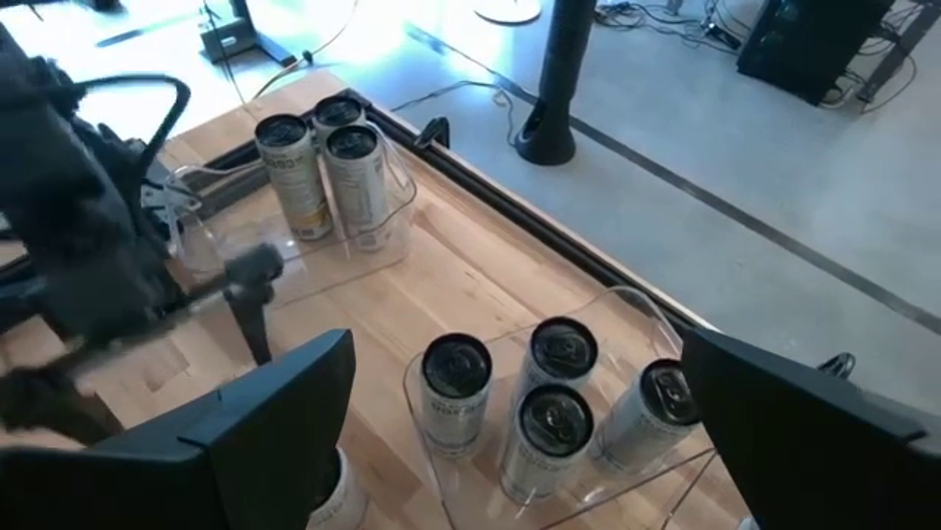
Prompt: Which direction, up or down in its own view, must the hand go to point right at the soda can near (x=456, y=359)?
Response: Down.

Prompt: Tool tip moves 9 centimeters along its heading. Still short of the soda can near (x=456, y=359) afterwards? Return a boolean.
Response: True

